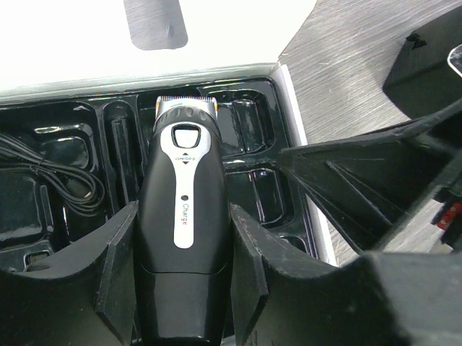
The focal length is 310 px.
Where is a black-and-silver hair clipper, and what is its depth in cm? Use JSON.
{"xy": [182, 243], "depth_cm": 10.4}
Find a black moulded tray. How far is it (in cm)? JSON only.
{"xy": [6, 219], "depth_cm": 22.4}
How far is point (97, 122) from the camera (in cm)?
22.7
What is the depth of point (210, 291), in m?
0.100
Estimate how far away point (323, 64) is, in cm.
33.8
